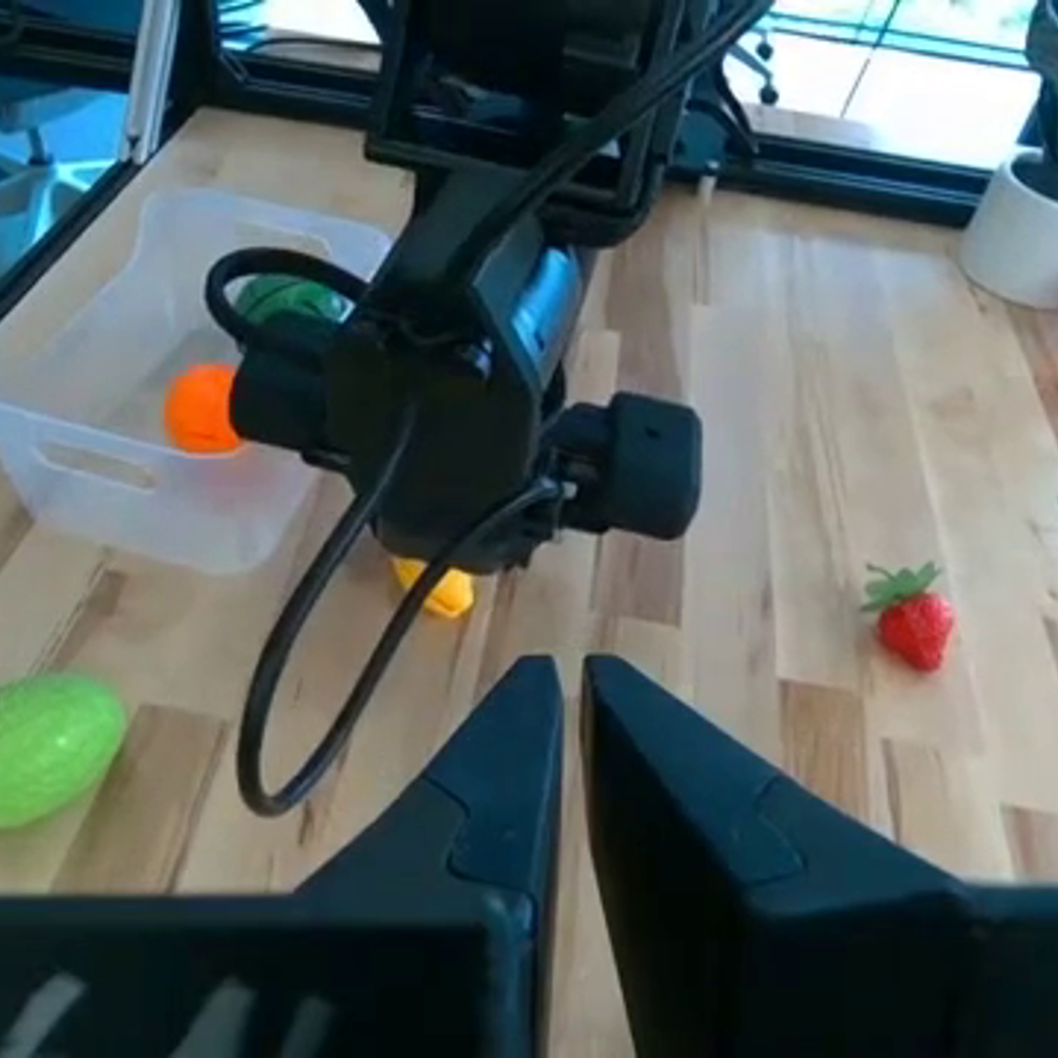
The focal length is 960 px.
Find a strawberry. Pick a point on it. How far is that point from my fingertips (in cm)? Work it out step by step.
Where the fingertips would meet: at (572, 695), depth ≈ 10.9 cm
Strawberry: at (912, 612), depth ≈ 43.3 cm
Forward = object depth - fingertip depth = 43.3 - 10.9 = 32.4 cm
Right of the fingertips ≈ 18.6 cm
Down from the fingertips ≈ 1.8 cm
Distance = √(forward² + right² + down²) = √(32.4² + 18.6² + 1.8²) = 37.4 cm
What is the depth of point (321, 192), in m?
0.68
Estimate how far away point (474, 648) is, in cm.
42.4
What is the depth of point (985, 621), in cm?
46.4
